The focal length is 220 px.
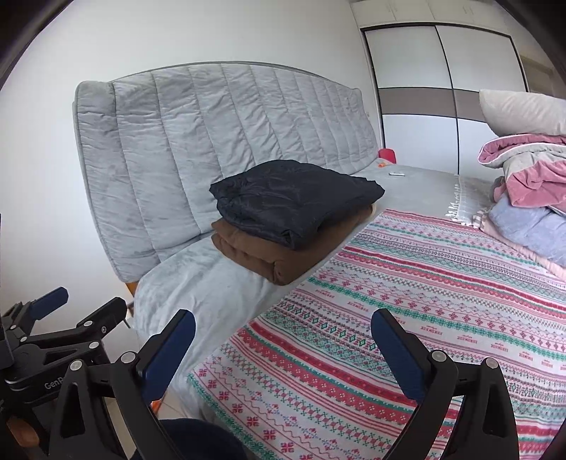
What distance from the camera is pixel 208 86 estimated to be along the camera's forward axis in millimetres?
542

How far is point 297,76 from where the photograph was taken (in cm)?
82.8

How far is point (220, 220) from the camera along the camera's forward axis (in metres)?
0.55

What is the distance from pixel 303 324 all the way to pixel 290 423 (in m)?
0.17

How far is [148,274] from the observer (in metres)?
0.48

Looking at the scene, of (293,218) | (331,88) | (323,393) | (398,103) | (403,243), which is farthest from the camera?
(398,103)

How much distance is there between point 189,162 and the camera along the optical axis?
539 mm

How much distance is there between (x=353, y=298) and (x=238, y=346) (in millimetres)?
220

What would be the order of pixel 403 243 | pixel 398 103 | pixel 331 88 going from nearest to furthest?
pixel 403 243 → pixel 331 88 → pixel 398 103

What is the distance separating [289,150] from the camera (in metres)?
0.80

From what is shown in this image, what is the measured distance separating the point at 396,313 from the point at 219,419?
12.79 inches

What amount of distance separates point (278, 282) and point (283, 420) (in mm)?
280

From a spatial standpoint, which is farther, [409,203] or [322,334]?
[409,203]

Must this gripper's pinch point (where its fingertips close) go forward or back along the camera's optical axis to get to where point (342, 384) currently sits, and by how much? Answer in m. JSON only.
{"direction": "forward", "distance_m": 0.109}

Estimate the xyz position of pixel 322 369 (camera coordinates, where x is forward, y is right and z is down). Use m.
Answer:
(0.266, 0.054, 0.168)

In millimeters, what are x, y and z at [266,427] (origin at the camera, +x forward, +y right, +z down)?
(194, -20, 214)

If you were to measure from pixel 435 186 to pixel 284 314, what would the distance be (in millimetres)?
1048

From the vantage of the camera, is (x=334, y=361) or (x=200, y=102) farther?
(x=200, y=102)

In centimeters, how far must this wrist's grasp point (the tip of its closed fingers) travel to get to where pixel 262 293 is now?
31.0

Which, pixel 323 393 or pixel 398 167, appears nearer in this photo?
pixel 323 393

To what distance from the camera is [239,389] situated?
247mm

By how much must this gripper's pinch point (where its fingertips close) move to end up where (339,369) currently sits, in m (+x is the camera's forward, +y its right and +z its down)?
(0.132, 0.077, 0.131)

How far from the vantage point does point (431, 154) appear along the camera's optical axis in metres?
1.67

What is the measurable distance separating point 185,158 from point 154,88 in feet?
0.84

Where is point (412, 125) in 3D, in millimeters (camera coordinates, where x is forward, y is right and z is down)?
(1674, 1320, -1255)

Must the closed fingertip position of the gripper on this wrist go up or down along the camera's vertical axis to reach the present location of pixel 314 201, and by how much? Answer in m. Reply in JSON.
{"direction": "up", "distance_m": 0.133}

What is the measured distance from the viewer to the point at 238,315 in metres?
0.38
